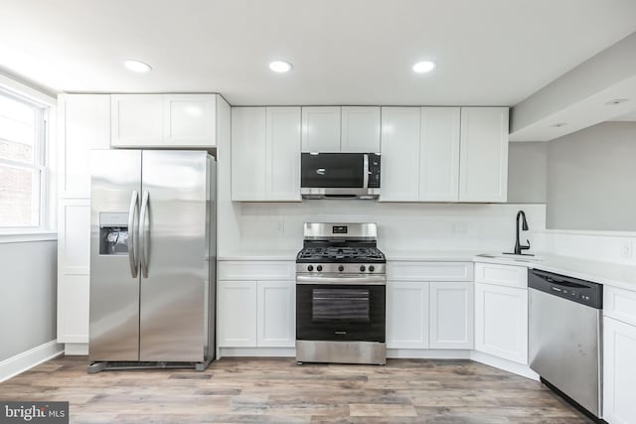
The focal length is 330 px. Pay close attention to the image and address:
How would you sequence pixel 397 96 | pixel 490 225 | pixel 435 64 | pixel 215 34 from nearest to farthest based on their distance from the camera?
pixel 215 34
pixel 435 64
pixel 397 96
pixel 490 225

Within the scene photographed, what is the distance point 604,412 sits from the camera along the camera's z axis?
1.96 metres

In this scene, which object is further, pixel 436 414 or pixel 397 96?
pixel 397 96

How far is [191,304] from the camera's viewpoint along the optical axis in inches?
109

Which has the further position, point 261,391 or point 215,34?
point 261,391

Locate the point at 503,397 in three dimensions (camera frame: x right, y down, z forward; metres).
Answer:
(1.32, 1.32, 2.38)

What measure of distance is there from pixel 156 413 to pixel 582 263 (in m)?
3.23

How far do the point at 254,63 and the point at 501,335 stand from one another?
2914mm

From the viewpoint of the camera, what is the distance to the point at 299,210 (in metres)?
3.60

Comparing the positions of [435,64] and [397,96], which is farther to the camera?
[397,96]

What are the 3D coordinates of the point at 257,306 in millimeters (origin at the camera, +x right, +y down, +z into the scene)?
(-542, 851, 3008)

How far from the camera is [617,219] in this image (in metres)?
3.19

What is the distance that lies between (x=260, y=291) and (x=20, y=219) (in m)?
2.11

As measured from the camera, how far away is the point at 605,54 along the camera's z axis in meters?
2.12

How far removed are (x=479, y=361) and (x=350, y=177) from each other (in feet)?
6.63

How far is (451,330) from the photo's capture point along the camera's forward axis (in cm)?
299

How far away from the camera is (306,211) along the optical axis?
11.8 ft

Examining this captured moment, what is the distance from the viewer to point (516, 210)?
3.52m

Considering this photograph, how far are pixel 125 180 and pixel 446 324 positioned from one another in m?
3.03

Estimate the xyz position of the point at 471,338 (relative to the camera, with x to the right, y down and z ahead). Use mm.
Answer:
(1370, 1126, 2979)

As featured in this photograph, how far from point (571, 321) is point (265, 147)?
9.16ft

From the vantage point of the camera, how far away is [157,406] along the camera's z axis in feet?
7.30

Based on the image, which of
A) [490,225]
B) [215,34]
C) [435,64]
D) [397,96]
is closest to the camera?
[215,34]
